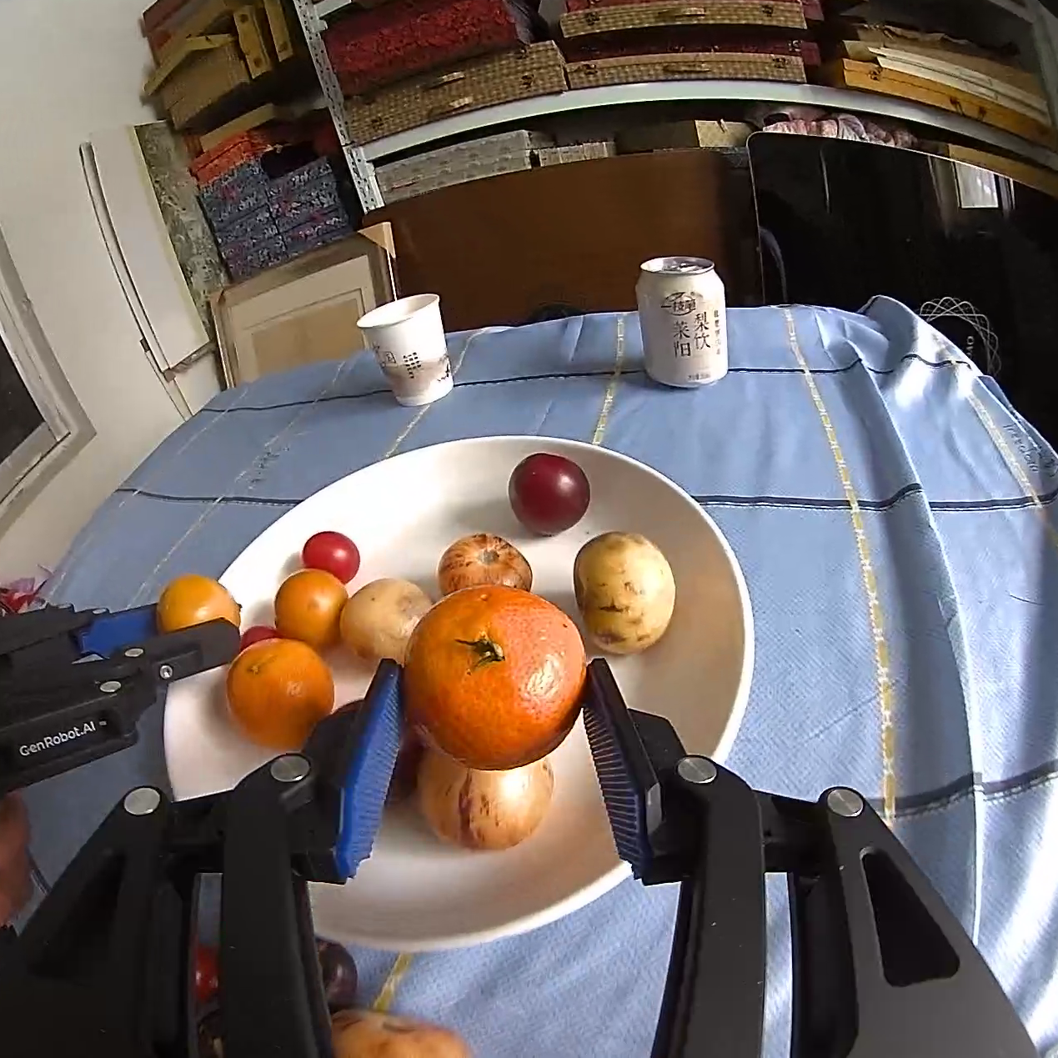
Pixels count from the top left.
### Does the tan oval fruit @ <624, 578> miss out on being the more distant of it and the mandarin @ <494, 660> from the lens?
[A] yes
[B] no
B

### Moving a pointer rightward across the image, is the tan round fruit @ <378, 619> reached after the tan oval fruit @ <624, 578>?
[A] yes
[B] no
B

### Would a hand coming straight in from the left edge of the frame pass the tan oval fruit @ <624, 578>'s horizontal position before reaching the tan round fruit @ <378, 619>'s?
[A] no
[B] yes
A

